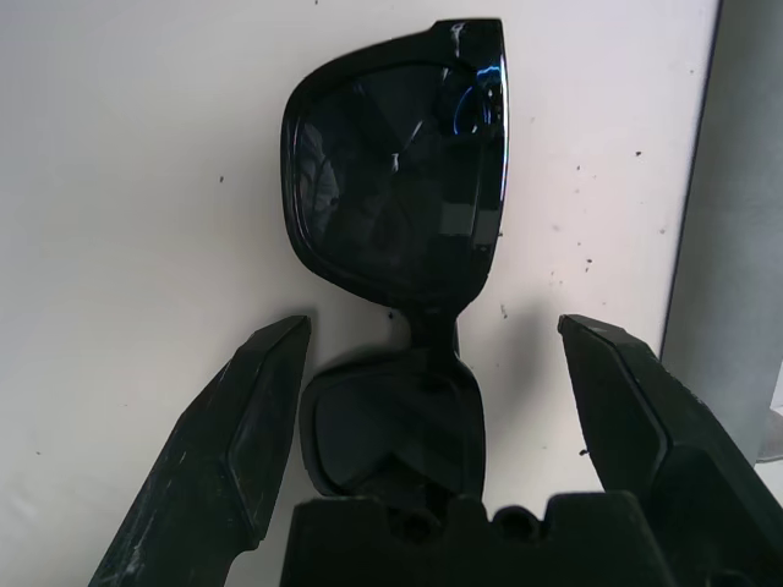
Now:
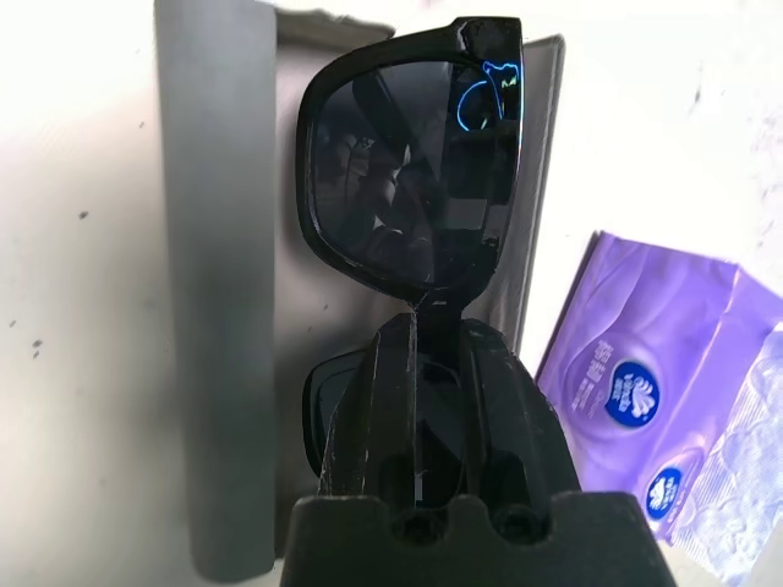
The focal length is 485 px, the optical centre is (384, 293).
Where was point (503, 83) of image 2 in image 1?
moved
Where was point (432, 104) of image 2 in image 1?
moved
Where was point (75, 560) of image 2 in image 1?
[556, 444]
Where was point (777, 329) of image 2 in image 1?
out of view
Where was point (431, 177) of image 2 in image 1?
moved
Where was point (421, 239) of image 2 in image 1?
moved
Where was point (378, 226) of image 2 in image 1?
moved
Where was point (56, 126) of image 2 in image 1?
[621, 89]
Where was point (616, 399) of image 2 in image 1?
out of view
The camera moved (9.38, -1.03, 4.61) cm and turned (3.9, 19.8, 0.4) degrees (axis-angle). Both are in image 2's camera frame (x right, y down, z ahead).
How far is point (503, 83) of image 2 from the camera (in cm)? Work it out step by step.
In image 1: it moved, so can't triangulate
Estimated depth: about 10.6 cm
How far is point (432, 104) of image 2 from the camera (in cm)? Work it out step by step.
In image 1: it moved, so can't triangulate
Estimated depth: about 11.2 cm
